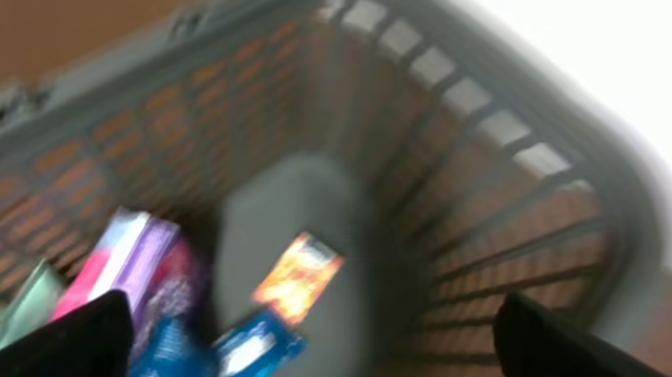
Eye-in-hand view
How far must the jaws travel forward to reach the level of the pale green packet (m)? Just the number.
0.144

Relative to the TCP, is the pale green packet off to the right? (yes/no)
no

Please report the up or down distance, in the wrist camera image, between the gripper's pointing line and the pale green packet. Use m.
down: 0.150

